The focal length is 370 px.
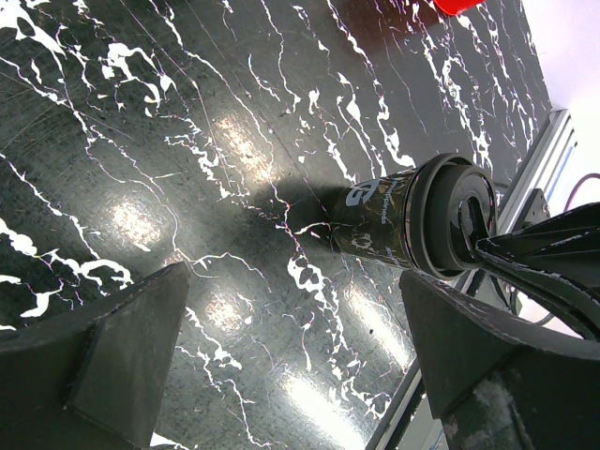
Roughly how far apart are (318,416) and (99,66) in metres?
0.314

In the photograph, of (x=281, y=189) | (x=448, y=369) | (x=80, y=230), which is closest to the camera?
(x=448, y=369)

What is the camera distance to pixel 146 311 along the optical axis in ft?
0.353

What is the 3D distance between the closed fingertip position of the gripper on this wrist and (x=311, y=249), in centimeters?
16.5

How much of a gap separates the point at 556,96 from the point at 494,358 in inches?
30.78

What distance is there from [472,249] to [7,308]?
27.9 cm

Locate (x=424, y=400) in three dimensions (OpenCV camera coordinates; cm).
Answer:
(14.0, 19.7, 41.4)

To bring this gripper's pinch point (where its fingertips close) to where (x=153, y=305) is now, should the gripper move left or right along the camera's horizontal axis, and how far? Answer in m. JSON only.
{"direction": "left", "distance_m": 0.044}

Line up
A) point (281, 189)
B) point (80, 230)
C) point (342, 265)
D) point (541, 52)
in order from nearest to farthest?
1. point (80, 230)
2. point (281, 189)
3. point (342, 265)
4. point (541, 52)

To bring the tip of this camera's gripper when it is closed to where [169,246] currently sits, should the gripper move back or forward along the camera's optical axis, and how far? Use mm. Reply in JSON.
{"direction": "forward", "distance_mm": 92}

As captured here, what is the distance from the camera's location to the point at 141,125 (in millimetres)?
230

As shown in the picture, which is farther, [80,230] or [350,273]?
[350,273]

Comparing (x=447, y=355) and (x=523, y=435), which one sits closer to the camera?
(x=523, y=435)

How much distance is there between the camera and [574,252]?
0.209 metres

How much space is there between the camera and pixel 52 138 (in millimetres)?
202

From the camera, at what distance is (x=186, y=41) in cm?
24.6

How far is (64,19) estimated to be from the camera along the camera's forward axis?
0.204m

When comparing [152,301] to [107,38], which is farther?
[107,38]

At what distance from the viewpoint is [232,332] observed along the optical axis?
270 mm

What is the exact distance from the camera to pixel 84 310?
0.094 meters

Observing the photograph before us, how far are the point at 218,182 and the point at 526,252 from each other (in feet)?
0.687

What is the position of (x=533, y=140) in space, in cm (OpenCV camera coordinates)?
(38.3, -14.5, 59.5)

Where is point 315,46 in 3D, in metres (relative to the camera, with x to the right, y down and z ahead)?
(0.012, -0.157, 0.314)

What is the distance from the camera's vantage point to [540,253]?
0.725ft

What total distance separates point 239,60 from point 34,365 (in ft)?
0.840

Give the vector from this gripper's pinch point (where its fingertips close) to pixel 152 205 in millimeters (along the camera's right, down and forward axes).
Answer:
(-94, -34, 85)

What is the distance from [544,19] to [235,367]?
70.6 cm
